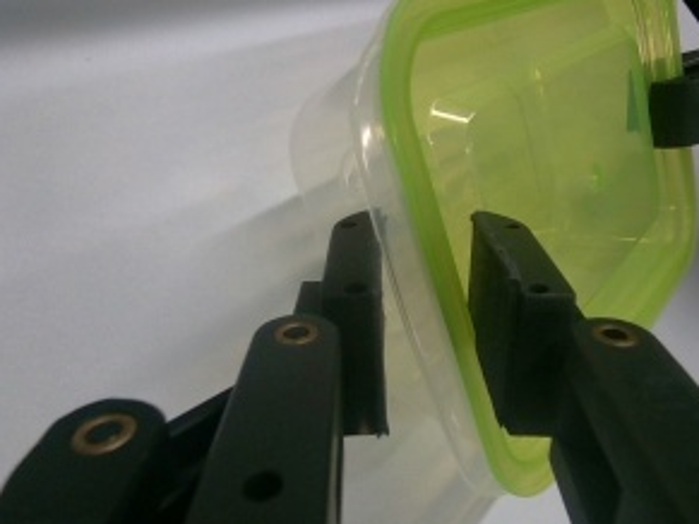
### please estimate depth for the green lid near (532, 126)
6.9 inches.

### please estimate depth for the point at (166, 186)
5.9 inches.

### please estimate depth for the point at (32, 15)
5.9 inches.

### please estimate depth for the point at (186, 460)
2.6 inches.

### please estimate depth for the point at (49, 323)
4.8 inches.

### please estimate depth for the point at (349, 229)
4.3 inches.

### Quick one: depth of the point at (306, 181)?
6.7 inches.

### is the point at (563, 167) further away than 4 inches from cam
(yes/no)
Yes.

